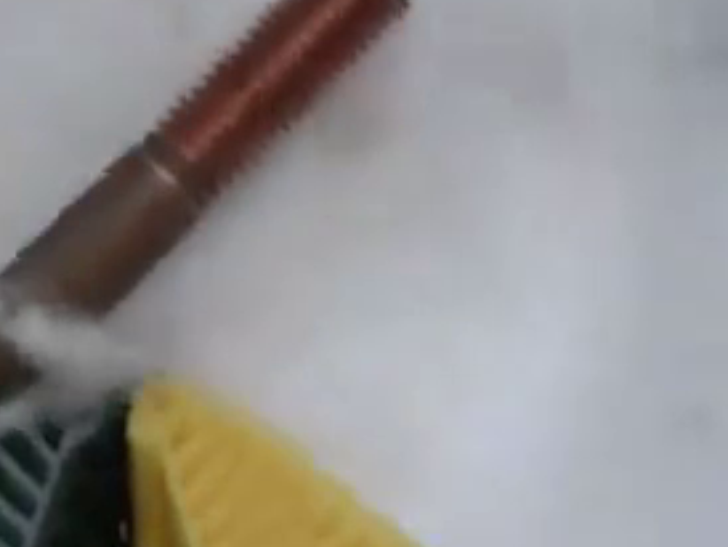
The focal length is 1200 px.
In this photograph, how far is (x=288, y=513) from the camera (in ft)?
0.345

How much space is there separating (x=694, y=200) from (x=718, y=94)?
0.012m

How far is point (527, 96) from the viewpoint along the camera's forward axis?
133 millimetres

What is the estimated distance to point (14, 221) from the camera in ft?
0.411

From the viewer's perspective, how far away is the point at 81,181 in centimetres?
12.6

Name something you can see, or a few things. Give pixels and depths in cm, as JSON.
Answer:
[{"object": "copper-coloured threaded metal bolt", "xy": [94, 253], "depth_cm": 12.2}]

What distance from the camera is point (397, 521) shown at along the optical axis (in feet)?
0.448

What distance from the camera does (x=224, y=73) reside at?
0.409 ft

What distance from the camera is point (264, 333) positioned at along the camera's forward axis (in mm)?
132

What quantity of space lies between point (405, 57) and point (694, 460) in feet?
0.181

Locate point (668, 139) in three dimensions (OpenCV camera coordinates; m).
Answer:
(0.033, -0.015, 0.137)

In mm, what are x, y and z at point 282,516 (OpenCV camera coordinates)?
(-7, 21, 105)

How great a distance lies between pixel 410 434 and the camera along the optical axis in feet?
0.444

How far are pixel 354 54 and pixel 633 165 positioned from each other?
0.033m
